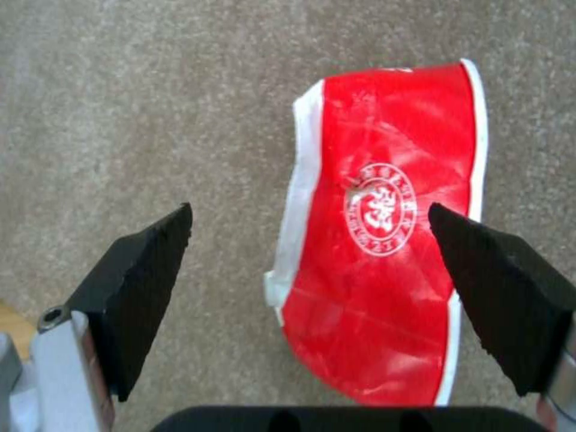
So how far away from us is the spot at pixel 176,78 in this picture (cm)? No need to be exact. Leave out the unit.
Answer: 25
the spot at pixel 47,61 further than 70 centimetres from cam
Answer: No
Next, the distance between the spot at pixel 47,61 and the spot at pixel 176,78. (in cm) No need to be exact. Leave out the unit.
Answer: 17
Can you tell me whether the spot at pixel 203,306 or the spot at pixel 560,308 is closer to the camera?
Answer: spot at pixel 560,308
